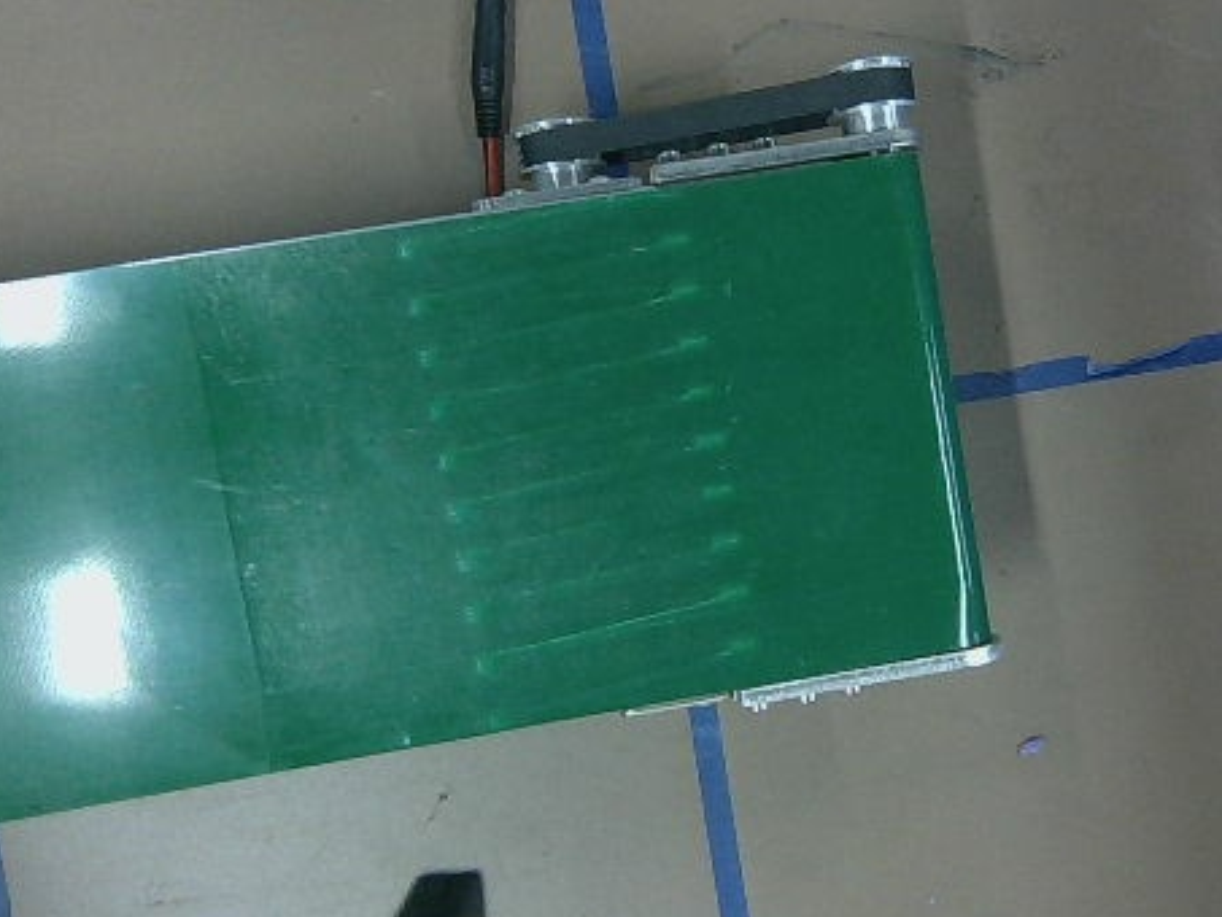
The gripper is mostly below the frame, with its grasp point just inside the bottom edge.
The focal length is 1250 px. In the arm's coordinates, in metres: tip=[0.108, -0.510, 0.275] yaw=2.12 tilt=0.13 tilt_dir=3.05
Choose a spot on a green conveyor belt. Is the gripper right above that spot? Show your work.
Green conveyor belt: pixel (300, 503)
Spot straight below the gripper: (751, 638)
Error right in the image ~ -0.129 m
Error up in the image ~ 0.042 m
Image right, in the arm's axes = (cos(yaw), sin(yaw)) = (cos(2.12), sin(2.12)) = (-0.522, 0.853)
Image up, in the arm's axes = (-sin(yaw), cos(yaw)) = (-0.853, -0.522)
Move = error right * image right + error up * image up = -0.129 * (-0.522, 0.853) + 0.042 * (-0.853, -0.522) = (0.032, -0.132) m
Goal = tip + move = (0.108, -0.510) + (0.032, -0.132) = (0.140, -0.642) m
Distance to move = sqrt(0.032**2 + (-0.132)**2) = 0.136 m
Lined up (within 0.02 m)? 0.136 >= 0.02, so no
